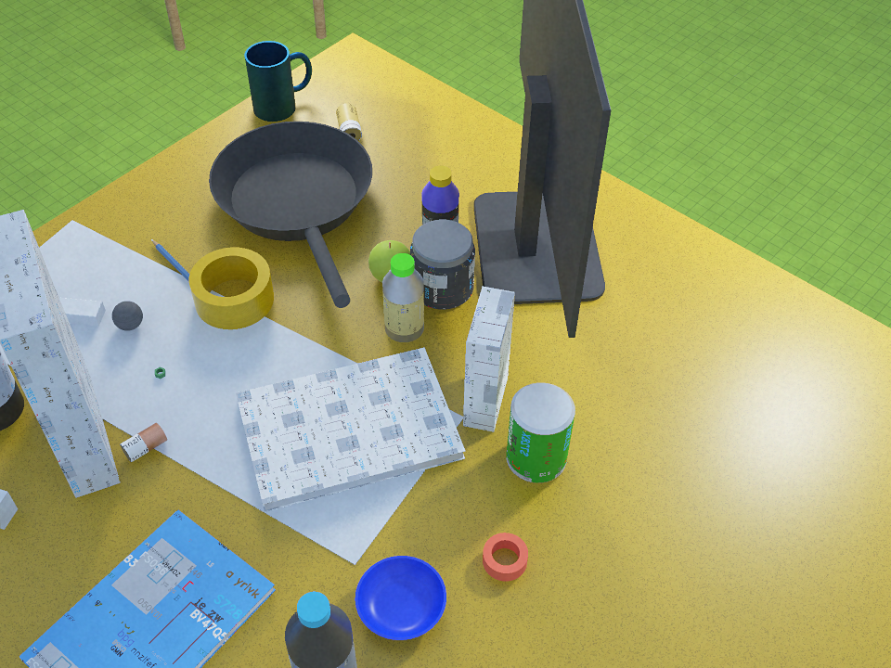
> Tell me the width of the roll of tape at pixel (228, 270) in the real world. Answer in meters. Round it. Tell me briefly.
Somewhere near 0.1 metres.
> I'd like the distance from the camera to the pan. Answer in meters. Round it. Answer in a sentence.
It's roughly 1.6 metres from the lens.
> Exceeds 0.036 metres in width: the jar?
Yes.
